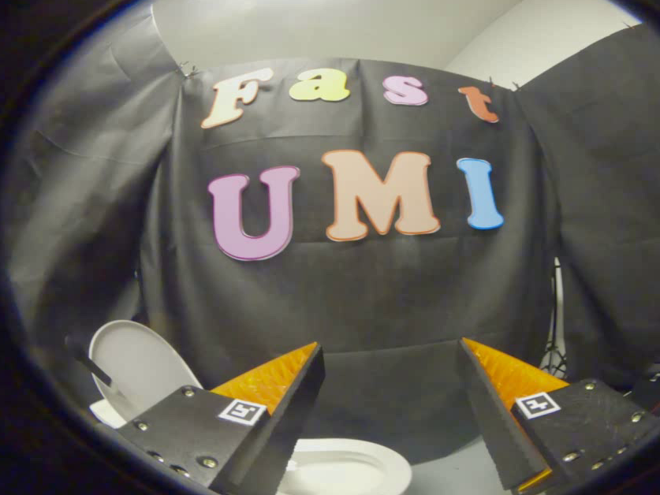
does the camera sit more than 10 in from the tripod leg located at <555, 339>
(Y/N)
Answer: Y
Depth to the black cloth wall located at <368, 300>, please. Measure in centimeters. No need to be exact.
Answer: 71 cm
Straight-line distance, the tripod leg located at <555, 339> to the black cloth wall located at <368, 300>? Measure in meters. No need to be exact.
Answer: 0.83 m
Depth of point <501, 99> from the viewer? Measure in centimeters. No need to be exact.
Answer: 91 cm
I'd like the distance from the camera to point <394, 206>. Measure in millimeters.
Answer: 745 mm
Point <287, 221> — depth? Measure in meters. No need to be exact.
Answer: 0.76 m
